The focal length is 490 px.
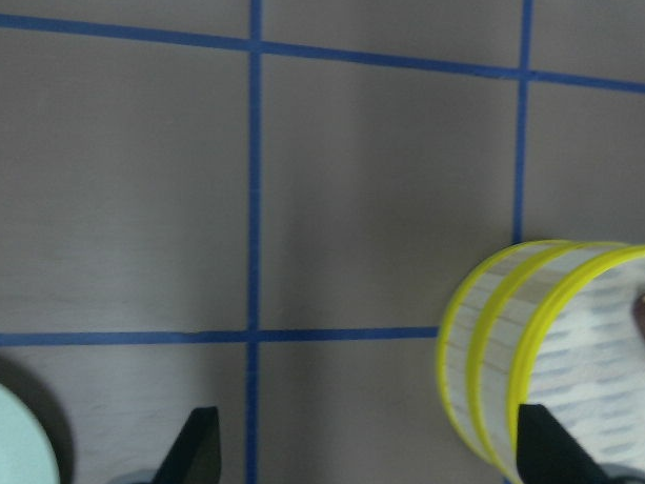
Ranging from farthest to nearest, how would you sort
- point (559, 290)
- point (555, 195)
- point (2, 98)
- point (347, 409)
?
1. point (555, 195)
2. point (347, 409)
3. point (2, 98)
4. point (559, 290)

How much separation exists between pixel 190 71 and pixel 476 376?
327 millimetres

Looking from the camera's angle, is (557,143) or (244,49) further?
(557,143)

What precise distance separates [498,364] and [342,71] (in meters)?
0.266

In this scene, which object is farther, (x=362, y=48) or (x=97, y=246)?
(x=362, y=48)

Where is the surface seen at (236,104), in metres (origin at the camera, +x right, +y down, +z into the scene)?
(-0.071, -0.112, 0.399)

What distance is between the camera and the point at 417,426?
44.1cm

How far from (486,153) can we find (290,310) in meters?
0.227

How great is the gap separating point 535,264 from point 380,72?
206 mm

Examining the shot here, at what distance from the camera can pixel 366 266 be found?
1.397ft

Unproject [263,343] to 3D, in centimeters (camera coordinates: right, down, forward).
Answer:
(-5.0, 8.6, 41.2)

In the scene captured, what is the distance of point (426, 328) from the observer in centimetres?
43.8

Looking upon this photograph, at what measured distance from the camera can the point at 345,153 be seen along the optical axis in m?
0.418

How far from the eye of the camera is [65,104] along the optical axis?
0.375 meters

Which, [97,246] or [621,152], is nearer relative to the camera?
[97,246]

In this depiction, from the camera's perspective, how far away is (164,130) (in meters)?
0.389

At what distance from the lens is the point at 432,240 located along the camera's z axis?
1.430 ft

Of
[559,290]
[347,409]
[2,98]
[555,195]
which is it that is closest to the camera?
[559,290]

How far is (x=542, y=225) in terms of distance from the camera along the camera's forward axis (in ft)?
1.496

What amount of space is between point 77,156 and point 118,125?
39 millimetres

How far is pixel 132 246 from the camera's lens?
1.275 ft

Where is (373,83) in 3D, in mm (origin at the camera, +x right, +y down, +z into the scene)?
(44, -137, 419)

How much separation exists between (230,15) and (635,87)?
0.389 m
